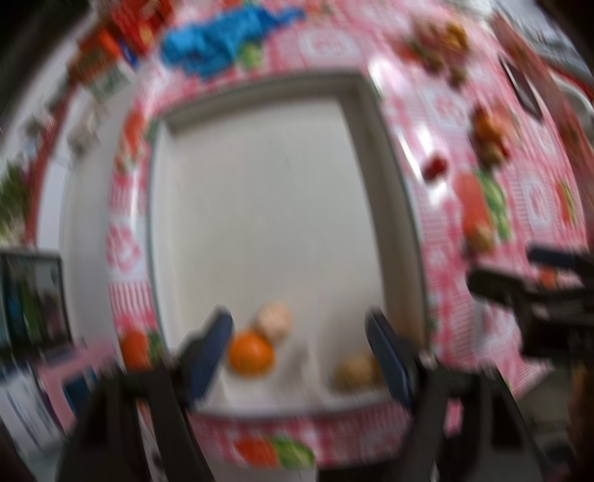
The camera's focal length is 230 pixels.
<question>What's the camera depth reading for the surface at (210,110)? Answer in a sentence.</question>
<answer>The surface at (210,110) sits 191 mm from the camera.</answer>
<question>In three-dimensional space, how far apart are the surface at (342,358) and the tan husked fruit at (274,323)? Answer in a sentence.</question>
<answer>The 3D distance between the surface at (342,358) and the tan husked fruit at (274,323) comes to 70 mm.</answer>
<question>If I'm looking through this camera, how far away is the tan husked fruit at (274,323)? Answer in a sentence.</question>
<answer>The z-distance from the camera to the tan husked fruit at (274,323) is 161 mm.</answer>
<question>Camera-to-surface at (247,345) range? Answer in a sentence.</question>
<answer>In this image, the depth of the surface at (247,345) is roughly 159 mm.</answer>
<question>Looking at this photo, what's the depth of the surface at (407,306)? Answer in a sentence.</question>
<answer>The surface at (407,306) appears at a camera distance of 176 mm.</answer>
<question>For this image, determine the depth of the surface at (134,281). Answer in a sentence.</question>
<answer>Along the camera's viewing axis, the surface at (134,281) is 183 mm out.</answer>
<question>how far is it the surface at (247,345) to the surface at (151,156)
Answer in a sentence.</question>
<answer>The real-world distance between the surface at (247,345) and the surface at (151,156) is approximately 191 mm.</answer>
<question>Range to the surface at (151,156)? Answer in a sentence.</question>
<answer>The z-distance from the camera to the surface at (151,156) is 171 mm.</answer>
